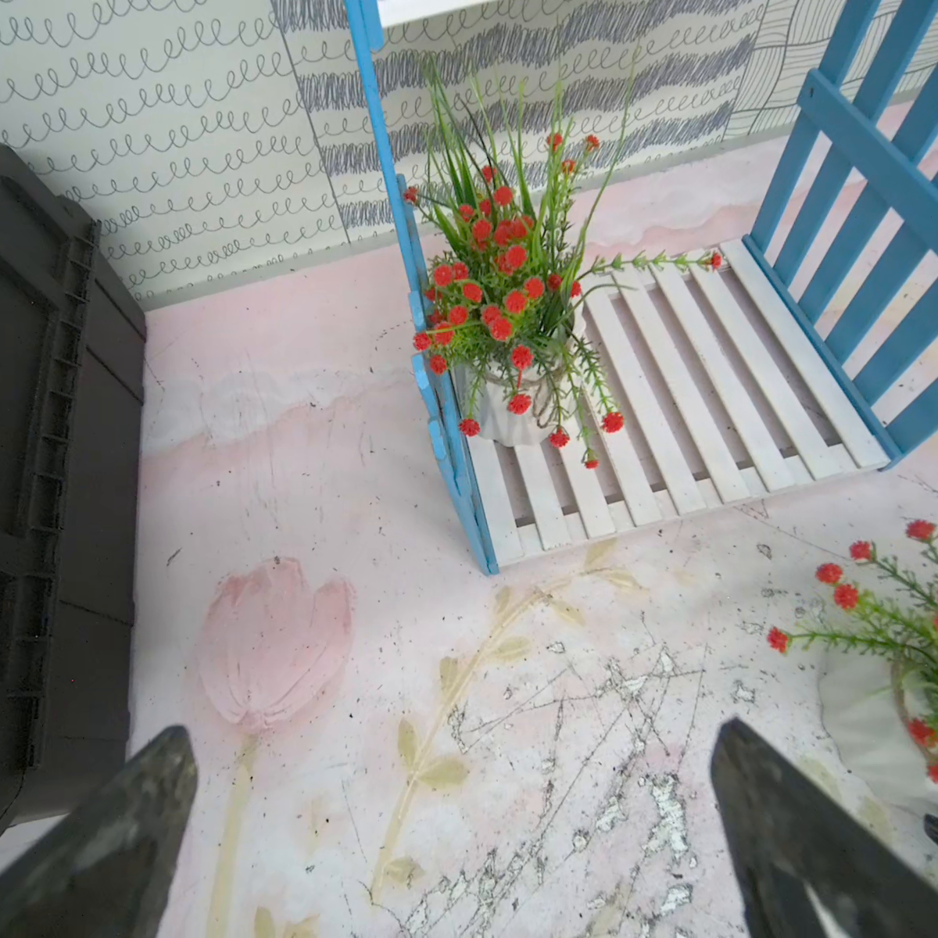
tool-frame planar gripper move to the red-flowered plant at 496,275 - Right 1.9 cm, then up 4.8 cm
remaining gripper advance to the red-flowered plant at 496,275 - 19.2 cm
